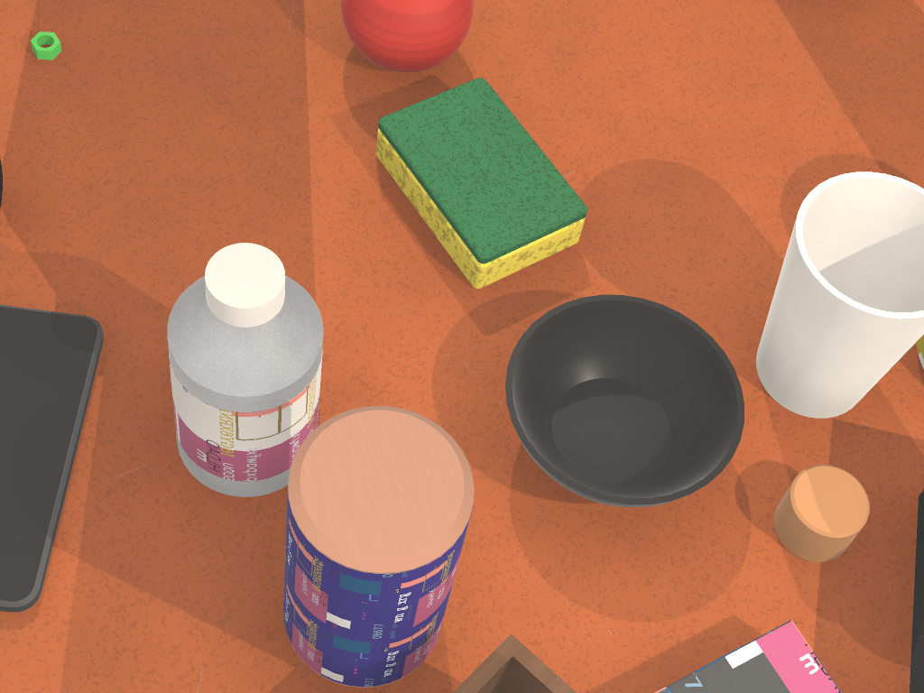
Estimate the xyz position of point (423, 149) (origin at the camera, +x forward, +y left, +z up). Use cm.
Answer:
(74.9, 1.9, 9.5)

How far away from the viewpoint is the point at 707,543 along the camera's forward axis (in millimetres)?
684

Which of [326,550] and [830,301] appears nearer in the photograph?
[326,550]

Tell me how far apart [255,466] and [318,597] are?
0.322 feet

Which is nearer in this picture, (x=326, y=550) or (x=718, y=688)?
(x=326, y=550)

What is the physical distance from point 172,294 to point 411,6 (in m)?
0.184

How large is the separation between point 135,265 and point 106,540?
0.463ft

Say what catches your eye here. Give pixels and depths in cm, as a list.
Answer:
- can (373, 542): 53.2 cm
- cup (864, 263): 71.0 cm

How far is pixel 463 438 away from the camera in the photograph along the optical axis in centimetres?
69.8

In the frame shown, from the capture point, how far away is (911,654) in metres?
0.664

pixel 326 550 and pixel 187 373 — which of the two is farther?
pixel 187 373

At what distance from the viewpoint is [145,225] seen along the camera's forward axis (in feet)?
2.430

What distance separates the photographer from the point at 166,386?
69.5 cm

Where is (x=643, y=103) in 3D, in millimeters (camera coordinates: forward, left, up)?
(818, -96, 128)

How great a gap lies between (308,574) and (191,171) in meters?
0.274

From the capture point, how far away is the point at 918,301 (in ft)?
2.265

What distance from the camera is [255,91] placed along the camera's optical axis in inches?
31.19

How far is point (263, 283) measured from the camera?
0.581 meters
